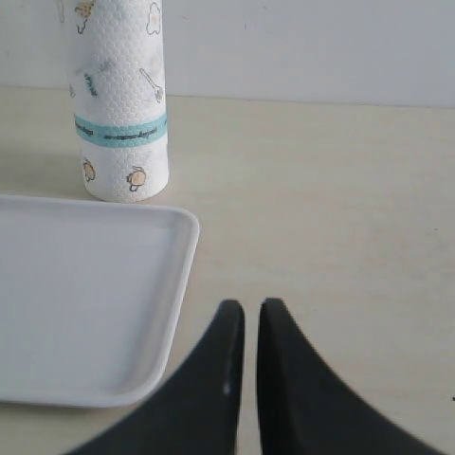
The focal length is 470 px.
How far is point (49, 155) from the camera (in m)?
0.516
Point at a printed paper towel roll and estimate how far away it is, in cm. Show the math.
Pixel: (113, 37)
Edges: (73, 102), (164, 97)
Apparent size = sqrt((164 - 73)**2 + (102 - 97)**2) = 91 px
Actual size ~ 7.6 cm
Depth = focal length * actual size / apparent size = 470 * 7.6 / 91 = 39.3 cm
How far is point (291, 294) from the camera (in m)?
0.359
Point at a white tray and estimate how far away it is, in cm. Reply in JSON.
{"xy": [69, 286], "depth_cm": 35.5}
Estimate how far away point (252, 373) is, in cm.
30.4
